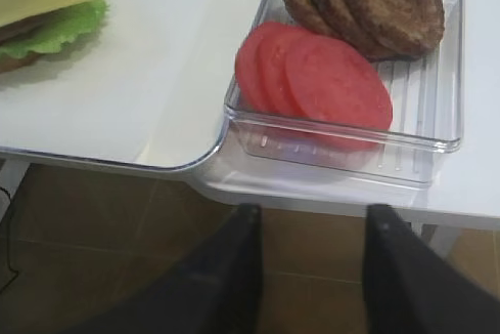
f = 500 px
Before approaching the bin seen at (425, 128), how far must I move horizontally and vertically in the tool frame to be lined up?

7.5 centimeters right / 4.8 centimeters down

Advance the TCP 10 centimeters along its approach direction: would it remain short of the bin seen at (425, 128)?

Yes

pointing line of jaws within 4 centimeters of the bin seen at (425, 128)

No

